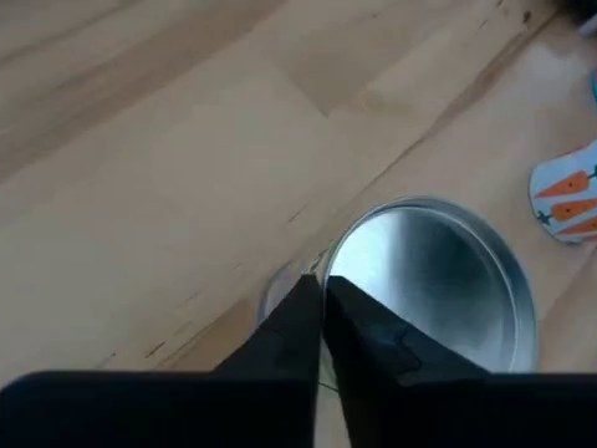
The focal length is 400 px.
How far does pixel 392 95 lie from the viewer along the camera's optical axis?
0.855ft

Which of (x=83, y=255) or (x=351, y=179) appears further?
(x=351, y=179)

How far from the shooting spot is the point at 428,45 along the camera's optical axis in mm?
282

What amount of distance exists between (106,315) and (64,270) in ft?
0.09

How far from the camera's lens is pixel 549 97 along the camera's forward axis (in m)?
0.31

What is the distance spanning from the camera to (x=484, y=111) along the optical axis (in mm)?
284

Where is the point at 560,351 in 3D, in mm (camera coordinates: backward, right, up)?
(-252, 164, -80)

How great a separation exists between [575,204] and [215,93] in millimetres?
224

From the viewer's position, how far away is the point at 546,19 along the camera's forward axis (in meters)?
0.33

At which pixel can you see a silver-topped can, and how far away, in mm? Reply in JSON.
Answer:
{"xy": [433, 280], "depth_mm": 131}

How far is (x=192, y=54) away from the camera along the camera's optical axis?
8.75 inches

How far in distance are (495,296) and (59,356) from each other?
0.573ft

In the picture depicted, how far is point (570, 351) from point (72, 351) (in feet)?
0.93

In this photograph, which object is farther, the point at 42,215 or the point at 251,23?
the point at 251,23

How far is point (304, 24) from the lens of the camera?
0.827 feet

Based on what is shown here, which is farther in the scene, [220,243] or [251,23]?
[251,23]

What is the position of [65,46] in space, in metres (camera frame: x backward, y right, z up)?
(-0.201, -0.118, 0.090)

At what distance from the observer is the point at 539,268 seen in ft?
0.86
